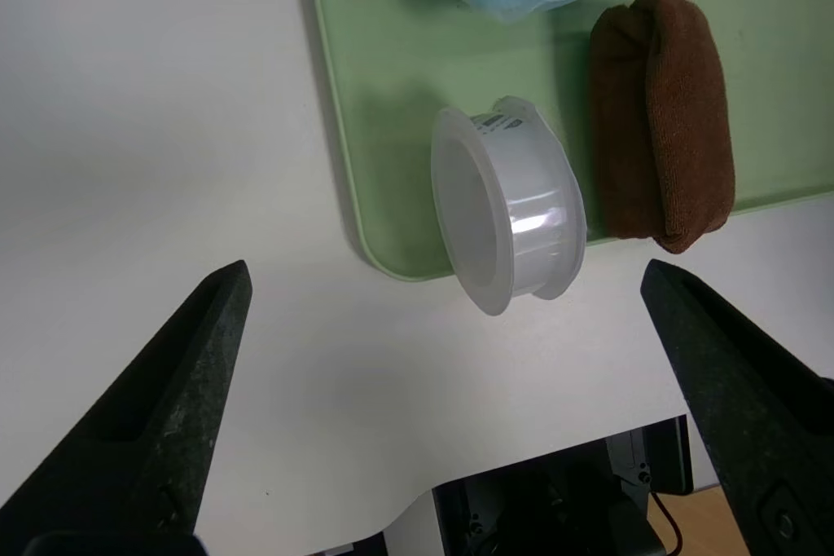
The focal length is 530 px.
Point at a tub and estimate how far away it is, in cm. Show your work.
Pixel: (506, 215)
Edge pixels: (484, 113), (533, 295)
Size in pixels = sqrt((533 - 484)^2 + (295 - 113)^2) = 188 px
True size: about 8.8 cm
Distance = focal length * true size / size in pixels = 530 * 8.8 / 188 = 24.8 cm
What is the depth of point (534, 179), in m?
0.229
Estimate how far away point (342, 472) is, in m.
0.342
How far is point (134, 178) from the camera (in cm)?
29.0
